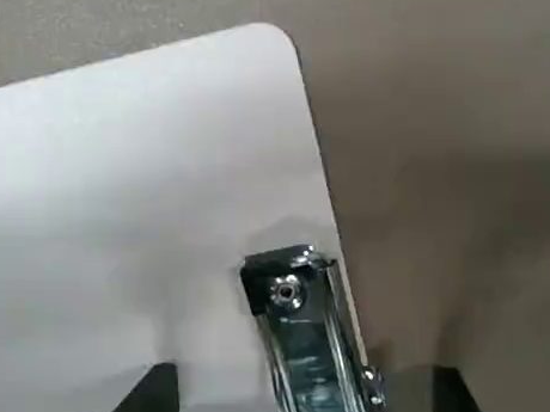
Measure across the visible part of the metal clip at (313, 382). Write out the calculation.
Actual size ≈ 3.0 cm
Endpoints: (274, 393), (369, 367)
Size in the image = √((369 − 274)² + (393 − 367)²) = 98 px
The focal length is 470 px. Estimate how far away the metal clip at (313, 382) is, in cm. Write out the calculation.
Depth = focal length × actual size ÷ size in the image = 470 × 3.0 ÷ 98 = 14.4 cm
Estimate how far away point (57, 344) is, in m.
0.148
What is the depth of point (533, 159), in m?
0.133
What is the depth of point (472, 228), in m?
0.138
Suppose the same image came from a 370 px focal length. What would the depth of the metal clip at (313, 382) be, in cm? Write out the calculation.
Depth = focal length × actual size ÷ size in the image = 370 × 3.0 ÷ 98 = 11.3 cm
